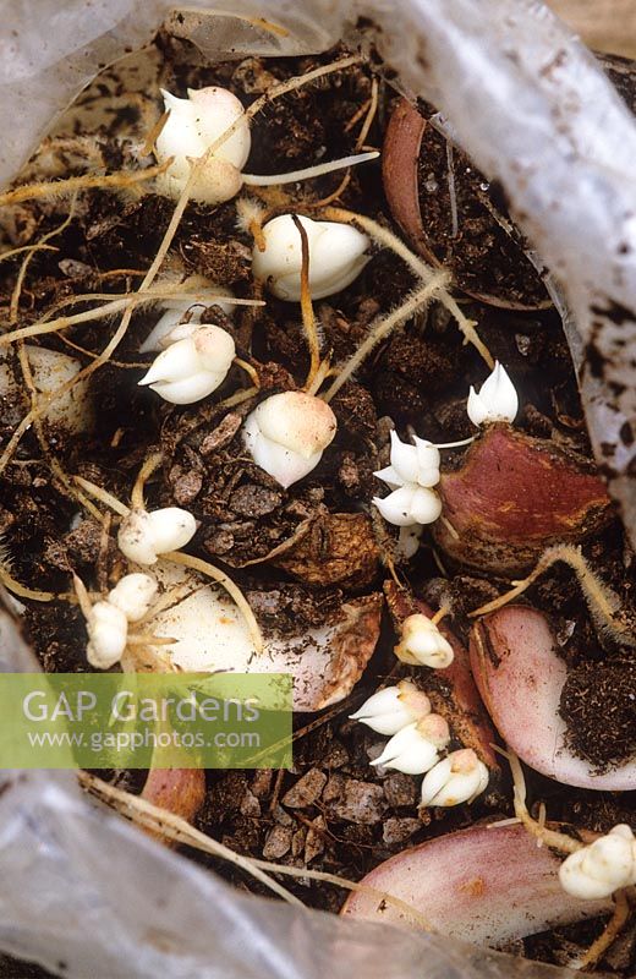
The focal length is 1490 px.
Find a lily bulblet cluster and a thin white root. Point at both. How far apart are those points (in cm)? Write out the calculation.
Lily bulblet cluster: at (229, 152), depth ≈ 20.0 cm
Thin white root: at (221, 852), depth ≈ 18.5 cm
Gap across the image ≈ 9.0 cm
Depth gap = 20.0 − 18.5 = 1.5 cm
Total distance = √(gap across the image² + depth gap²) = √(9.0² + 1.5²) = 9.1 cm
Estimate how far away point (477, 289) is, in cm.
20.5
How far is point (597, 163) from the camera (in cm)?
17.4
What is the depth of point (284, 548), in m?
0.196
